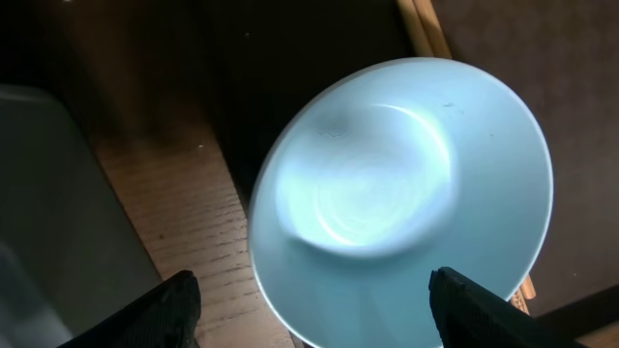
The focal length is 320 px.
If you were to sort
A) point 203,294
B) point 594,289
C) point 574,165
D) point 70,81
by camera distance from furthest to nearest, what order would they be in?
point 594,289 > point 574,165 > point 203,294 > point 70,81

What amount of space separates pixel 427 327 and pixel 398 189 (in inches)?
2.51

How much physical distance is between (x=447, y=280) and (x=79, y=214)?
0.426 feet

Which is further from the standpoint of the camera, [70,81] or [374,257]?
[374,257]

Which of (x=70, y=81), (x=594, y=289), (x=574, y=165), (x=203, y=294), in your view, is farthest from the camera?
(x=594, y=289)

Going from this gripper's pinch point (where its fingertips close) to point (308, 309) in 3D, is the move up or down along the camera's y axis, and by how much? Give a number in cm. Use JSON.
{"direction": "down", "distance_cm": 2.1}

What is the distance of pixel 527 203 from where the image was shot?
12.7 cm

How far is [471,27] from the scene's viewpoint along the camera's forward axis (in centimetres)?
14.9

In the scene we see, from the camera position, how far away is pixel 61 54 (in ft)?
0.40

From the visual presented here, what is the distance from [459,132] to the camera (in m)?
0.14

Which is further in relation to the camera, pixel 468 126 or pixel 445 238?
pixel 445 238

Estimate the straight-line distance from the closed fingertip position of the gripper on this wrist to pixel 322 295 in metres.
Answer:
0.05

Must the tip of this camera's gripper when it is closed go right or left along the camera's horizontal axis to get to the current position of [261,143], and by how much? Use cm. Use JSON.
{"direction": "left", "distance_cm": 2.2}

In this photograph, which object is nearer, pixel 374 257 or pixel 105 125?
pixel 105 125

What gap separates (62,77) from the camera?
0.12 meters

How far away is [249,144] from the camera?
0.471ft

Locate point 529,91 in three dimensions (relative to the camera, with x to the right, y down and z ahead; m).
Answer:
(0.114, -0.044, 0.164)

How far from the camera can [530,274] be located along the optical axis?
0.642 ft

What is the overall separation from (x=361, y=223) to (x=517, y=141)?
79mm

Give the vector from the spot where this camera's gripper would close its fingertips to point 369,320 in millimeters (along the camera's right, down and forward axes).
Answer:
(27, 31, 43)

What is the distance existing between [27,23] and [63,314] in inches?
4.22

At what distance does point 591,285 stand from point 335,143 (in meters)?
0.21

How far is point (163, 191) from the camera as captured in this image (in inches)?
5.61

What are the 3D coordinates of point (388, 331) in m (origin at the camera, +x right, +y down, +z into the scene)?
(0.033, 0.067, 0.135)

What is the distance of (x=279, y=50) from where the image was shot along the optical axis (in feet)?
0.45

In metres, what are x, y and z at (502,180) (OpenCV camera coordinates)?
(0.082, 0.002, 0.134)

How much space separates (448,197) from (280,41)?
0.368ft
